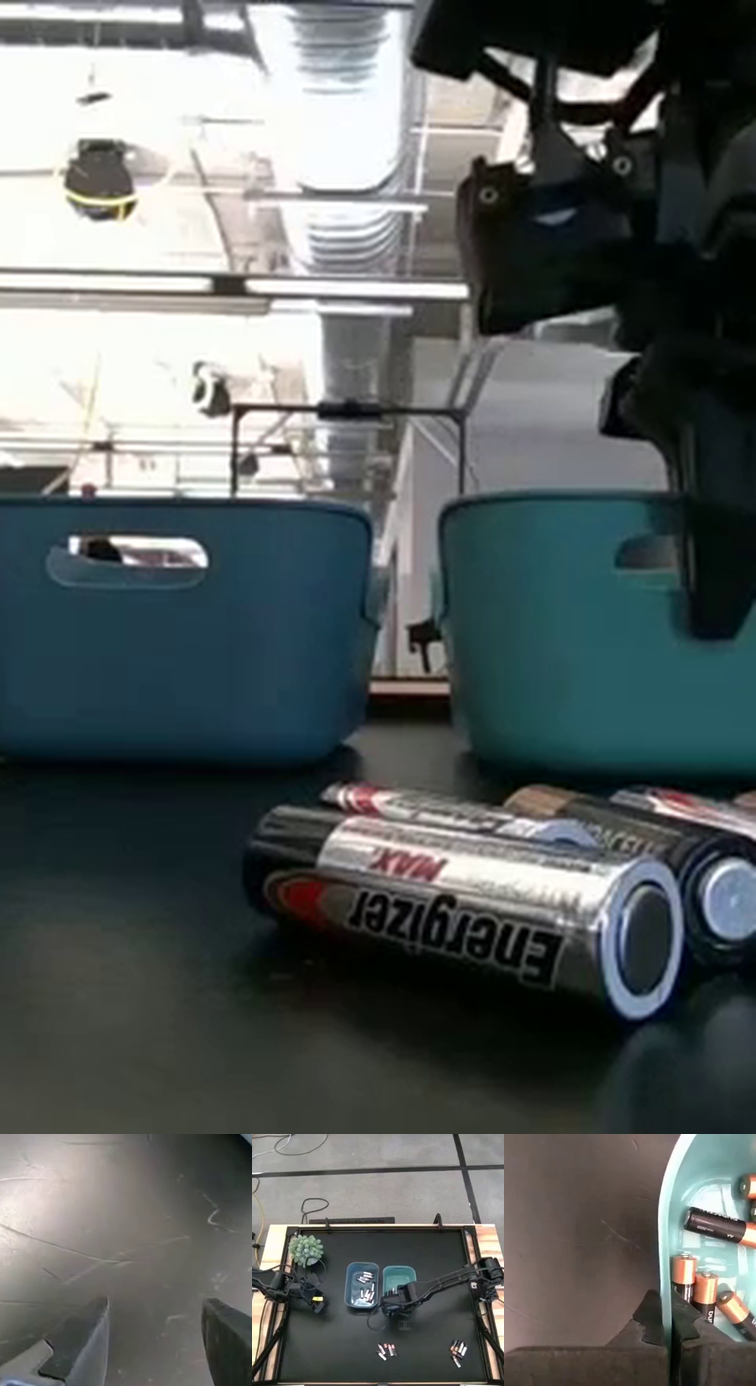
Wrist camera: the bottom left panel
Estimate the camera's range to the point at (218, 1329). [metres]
Roughly 0.089 m from the viewpoint.
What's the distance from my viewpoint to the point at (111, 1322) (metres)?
Roughly 0.156 m.
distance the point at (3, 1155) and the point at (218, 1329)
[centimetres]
They're about 12.0 cm apart.
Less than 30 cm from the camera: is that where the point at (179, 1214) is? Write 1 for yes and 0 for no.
1
